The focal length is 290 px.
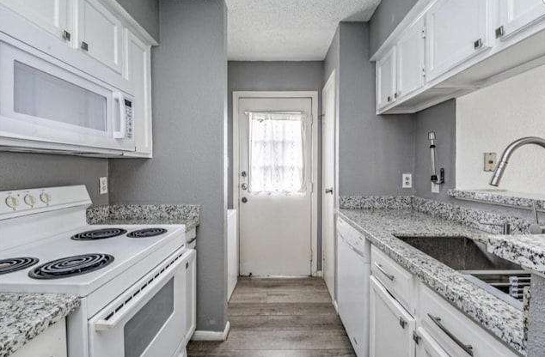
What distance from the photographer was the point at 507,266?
47.2 inches

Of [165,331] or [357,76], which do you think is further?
[357,76]

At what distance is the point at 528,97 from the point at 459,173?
1.79 feet

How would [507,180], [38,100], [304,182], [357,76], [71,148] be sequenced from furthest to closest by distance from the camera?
[304,182] > [357,76] > [507,180] > [71,148] > [38,100]

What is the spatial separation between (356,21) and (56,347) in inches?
108

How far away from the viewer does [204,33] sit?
6.89 ft

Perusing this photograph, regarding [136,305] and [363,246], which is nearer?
[136,305]

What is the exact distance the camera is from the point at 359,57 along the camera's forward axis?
2430 millimetres

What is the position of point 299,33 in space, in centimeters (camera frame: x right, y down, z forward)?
(24, -132, 264)

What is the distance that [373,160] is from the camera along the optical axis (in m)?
2.44

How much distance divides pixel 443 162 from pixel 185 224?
1.77m

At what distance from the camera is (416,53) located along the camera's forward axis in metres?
1.71

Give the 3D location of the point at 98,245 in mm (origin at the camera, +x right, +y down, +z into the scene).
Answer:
(-788, 306, 1323)

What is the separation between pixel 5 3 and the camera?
0.98 meters

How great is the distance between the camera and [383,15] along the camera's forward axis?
2.09 meters

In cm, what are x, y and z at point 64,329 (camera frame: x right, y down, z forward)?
(-60, 44, 85)

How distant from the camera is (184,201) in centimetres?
214

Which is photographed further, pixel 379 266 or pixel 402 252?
pixel 379 266

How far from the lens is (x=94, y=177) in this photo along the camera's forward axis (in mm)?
1983

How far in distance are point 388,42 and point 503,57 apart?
101cm

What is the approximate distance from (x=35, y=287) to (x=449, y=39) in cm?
191

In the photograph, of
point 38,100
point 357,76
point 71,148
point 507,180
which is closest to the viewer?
point 38,100

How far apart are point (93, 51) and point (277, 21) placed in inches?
60.3
